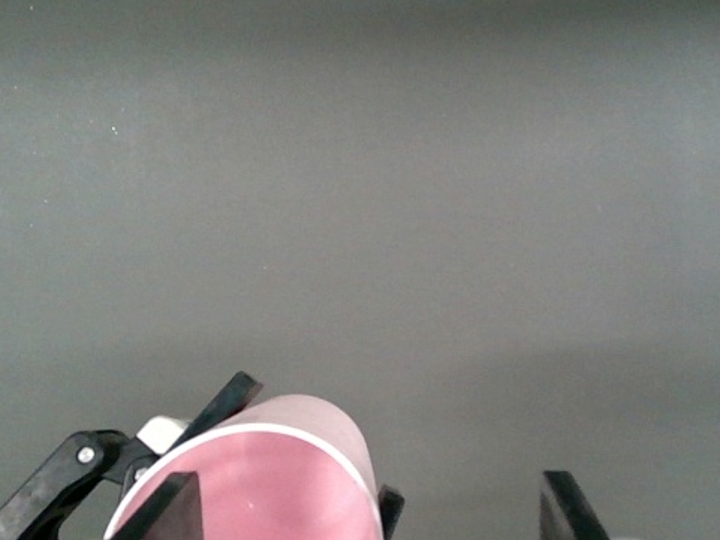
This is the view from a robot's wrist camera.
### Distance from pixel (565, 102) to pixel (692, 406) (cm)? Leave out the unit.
27.5

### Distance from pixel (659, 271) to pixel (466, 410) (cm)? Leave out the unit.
19.6

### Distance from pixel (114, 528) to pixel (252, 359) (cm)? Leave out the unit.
33.8

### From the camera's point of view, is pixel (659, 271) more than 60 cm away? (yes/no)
no

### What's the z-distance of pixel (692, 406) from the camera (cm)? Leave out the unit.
46.7

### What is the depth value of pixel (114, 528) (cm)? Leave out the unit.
15.5

